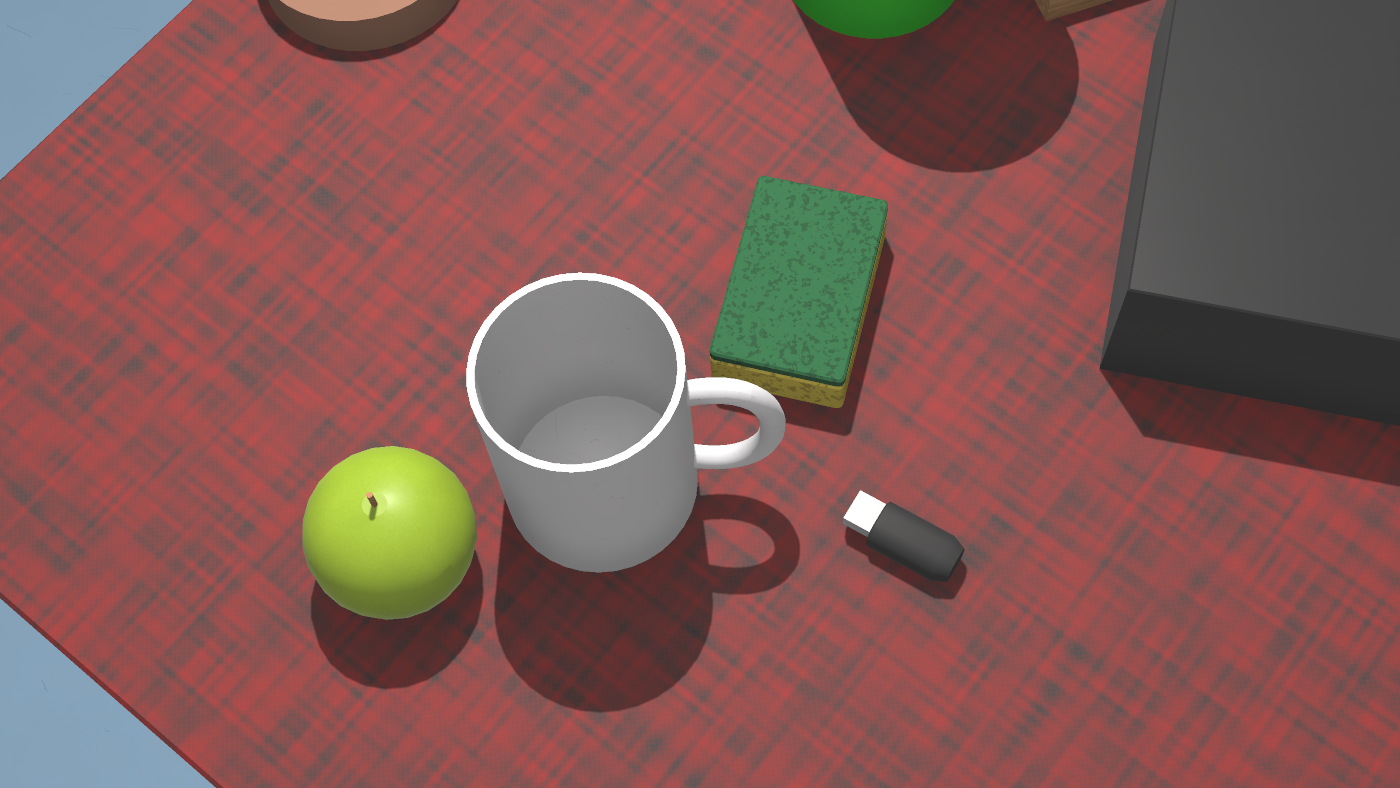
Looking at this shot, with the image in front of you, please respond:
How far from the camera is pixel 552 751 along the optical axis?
76.0 centimetres

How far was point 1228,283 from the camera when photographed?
750 mm

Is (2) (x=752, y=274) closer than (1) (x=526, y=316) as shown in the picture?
No

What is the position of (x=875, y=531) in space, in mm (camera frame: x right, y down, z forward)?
(71, 56, 775)

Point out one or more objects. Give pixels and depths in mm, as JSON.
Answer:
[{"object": "sponge", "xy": [799, 290], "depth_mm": 806}]

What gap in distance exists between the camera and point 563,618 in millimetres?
782

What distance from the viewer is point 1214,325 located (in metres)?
0.760

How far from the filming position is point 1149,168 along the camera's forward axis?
2.533 ft

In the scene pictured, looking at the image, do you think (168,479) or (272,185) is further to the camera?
(272,185)

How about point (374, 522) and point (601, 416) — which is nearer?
point (374, 522)

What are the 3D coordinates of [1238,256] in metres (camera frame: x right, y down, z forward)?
(0.212, -0.054, 0.754)

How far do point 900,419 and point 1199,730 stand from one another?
0.573ft

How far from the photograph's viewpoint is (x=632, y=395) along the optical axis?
31.94 inches

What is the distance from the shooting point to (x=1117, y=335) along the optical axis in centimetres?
78.6

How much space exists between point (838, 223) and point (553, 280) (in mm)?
153

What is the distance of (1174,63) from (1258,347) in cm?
12.3

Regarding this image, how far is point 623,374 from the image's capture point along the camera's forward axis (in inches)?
31.24
